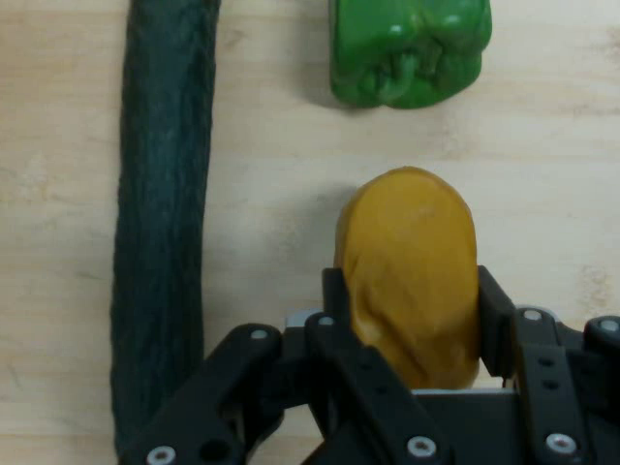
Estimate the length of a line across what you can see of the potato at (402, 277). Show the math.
Physical span ~ 3.9 cm
Endpoints: (345, 279), (478, 276)
Span in pixels = sqrt((478 - 345)**2 + (279 - 276)**2) = 133 px
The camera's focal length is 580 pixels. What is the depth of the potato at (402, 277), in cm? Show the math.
Distance = focal length * physical span / span in pixels = 580 * 3.9 / 133 = 17.0 cm
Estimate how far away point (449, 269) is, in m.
0.174
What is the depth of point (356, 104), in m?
0.263
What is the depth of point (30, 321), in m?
0.248
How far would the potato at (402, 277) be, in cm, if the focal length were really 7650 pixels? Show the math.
Distance = focal length * physical span / span in pixels = 7650 * 3.9 / 133 = 224.3 cm
